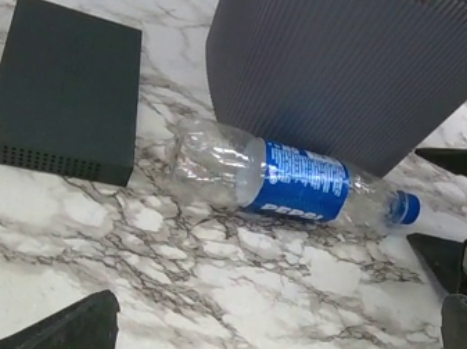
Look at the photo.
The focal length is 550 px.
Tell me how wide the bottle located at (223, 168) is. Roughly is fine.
5 cm wide.
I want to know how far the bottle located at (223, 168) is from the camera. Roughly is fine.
About 42 cm from the camera.
